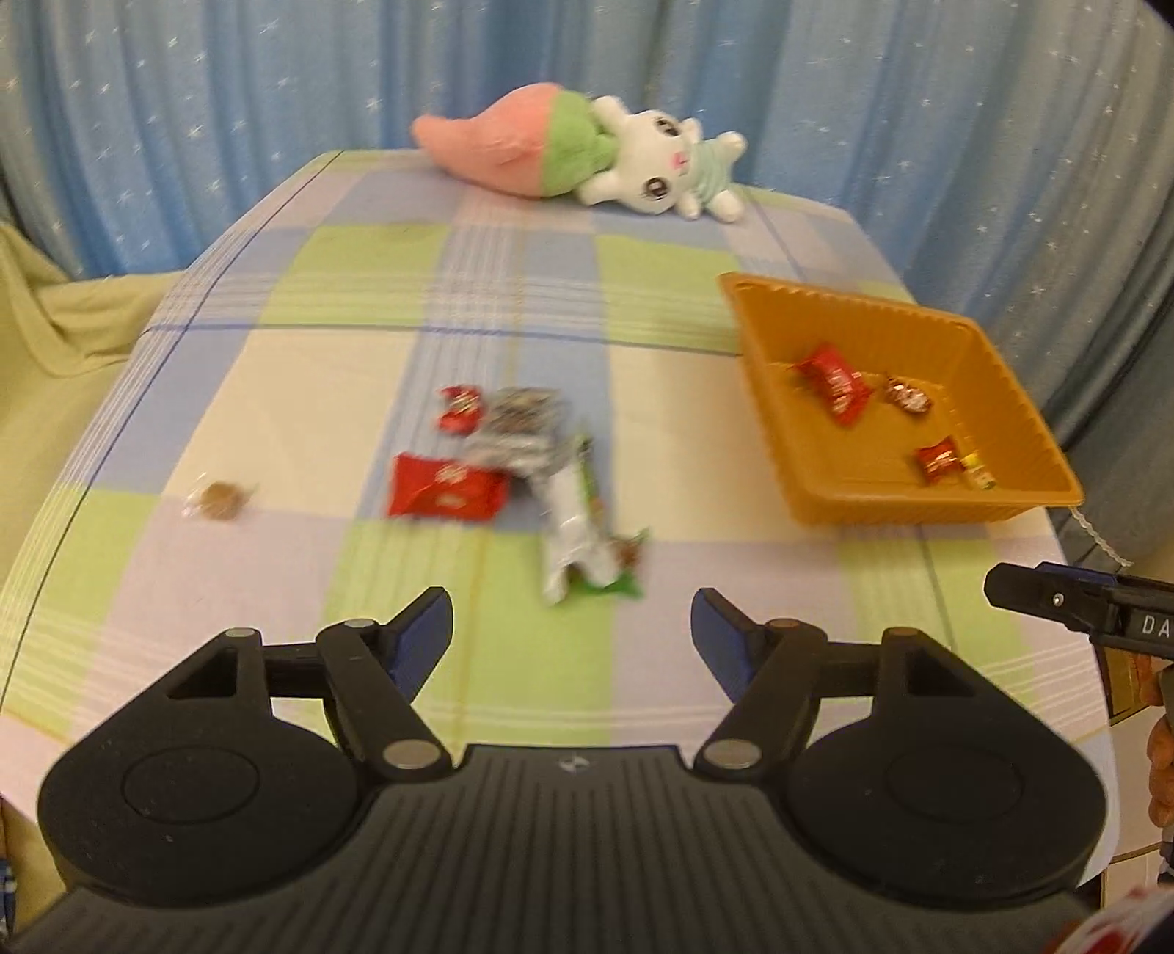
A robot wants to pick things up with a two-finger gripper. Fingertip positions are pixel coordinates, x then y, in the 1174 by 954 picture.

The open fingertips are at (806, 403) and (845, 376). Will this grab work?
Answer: Yes

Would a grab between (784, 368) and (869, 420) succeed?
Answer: Yes

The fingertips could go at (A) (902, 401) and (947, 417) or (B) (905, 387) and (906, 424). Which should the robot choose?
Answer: B

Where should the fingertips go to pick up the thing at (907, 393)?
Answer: [[867, 382], [942, 423]]

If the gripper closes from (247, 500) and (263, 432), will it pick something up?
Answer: No

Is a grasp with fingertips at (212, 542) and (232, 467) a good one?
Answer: Yes

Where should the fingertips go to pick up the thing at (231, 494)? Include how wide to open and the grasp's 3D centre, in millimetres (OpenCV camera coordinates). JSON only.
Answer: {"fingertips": [[211, 529], [231, 478]], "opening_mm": 39, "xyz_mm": [-219, 23, 289]}

